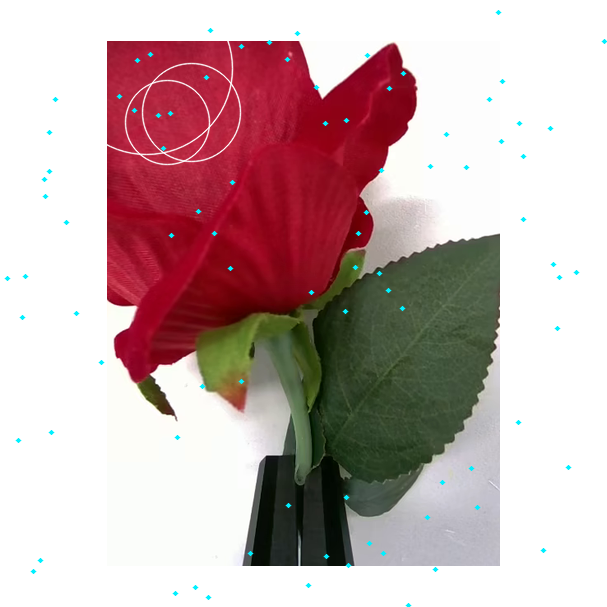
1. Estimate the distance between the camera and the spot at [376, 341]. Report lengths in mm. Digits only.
81
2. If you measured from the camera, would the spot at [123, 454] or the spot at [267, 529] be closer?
spot at [267, 529]
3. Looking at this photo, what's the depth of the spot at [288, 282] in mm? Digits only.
65
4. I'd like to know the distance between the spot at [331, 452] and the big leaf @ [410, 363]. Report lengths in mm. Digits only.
34
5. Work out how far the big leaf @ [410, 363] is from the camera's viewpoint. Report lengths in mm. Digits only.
78
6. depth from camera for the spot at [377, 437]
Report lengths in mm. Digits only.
82
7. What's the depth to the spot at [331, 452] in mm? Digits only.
89
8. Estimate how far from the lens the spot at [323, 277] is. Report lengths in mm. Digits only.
71
